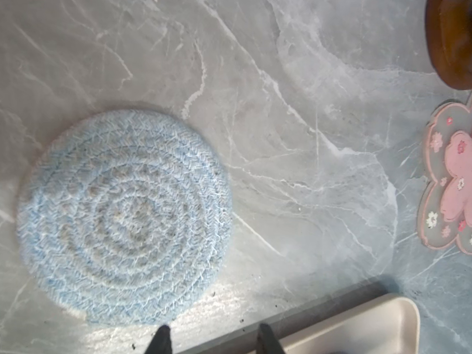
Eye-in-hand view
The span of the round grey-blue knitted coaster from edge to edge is 4.1 in.
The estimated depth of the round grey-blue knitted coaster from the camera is 5.8 in.
